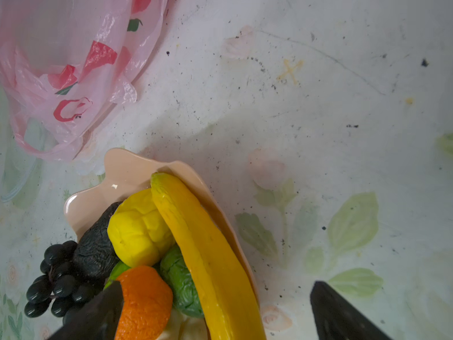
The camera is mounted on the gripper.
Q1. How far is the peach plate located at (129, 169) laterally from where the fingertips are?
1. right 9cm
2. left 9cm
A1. 2. left 9cm

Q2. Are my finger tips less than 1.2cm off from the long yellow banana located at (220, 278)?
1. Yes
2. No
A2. 2. No

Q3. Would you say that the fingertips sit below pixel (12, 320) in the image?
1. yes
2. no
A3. 2. no

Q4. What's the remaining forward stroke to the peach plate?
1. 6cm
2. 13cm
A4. 2. 13cm

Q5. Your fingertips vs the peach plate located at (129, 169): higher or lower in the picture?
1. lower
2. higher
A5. 1. lower

